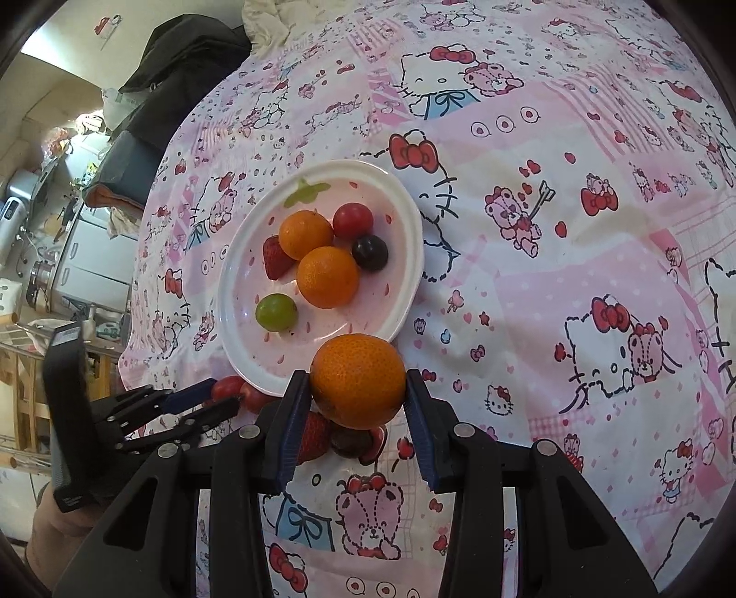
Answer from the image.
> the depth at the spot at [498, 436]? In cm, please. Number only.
13
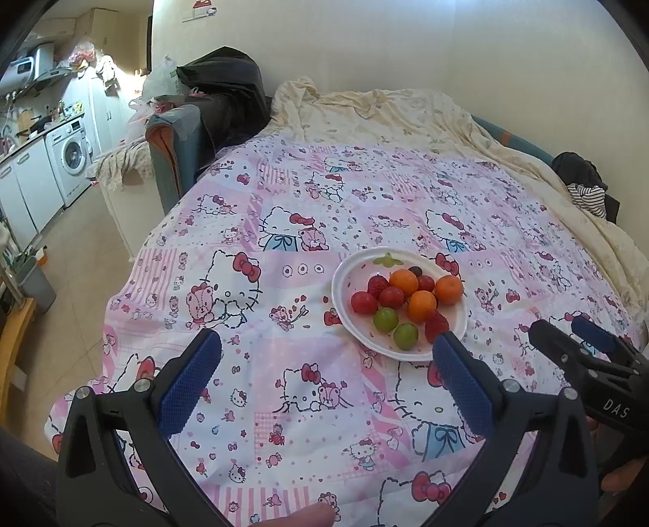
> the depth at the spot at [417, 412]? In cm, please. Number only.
21
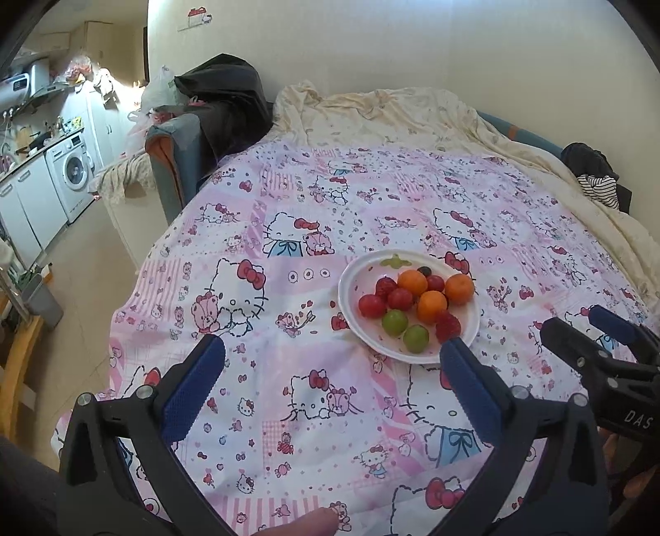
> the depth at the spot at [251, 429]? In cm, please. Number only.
19
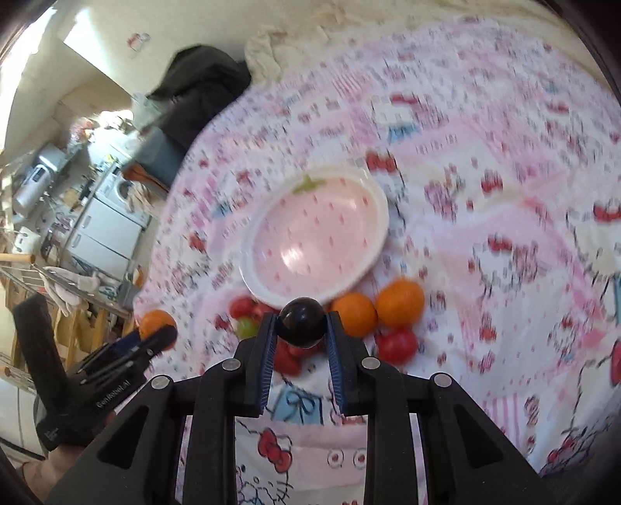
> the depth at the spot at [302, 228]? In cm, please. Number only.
32
